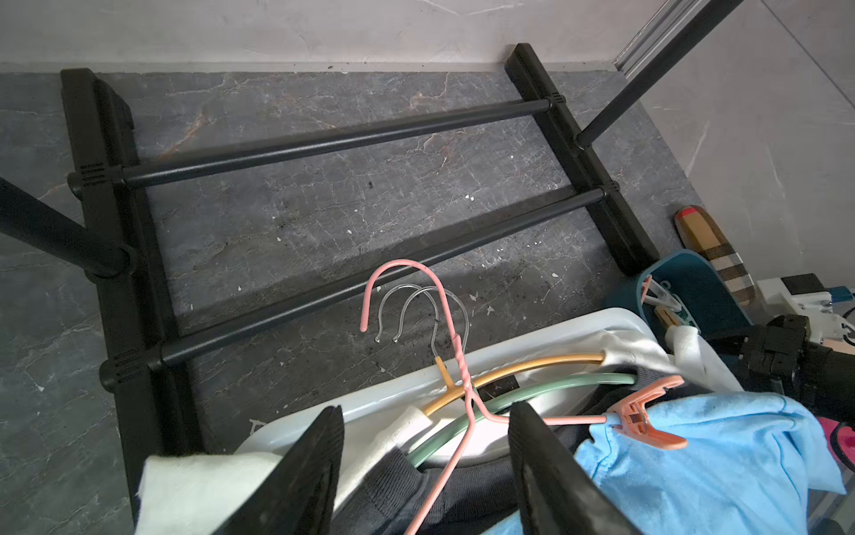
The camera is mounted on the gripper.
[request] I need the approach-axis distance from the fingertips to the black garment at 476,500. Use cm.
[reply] 3.9 cm.
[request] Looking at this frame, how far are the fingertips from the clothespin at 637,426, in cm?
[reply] 17.1 cm.
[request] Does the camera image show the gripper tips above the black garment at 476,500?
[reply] Yes.
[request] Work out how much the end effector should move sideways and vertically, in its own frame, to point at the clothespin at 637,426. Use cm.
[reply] Right 13.3 cm, down 8.8 cm.
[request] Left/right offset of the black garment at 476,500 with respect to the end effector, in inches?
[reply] Right 1.2 in.
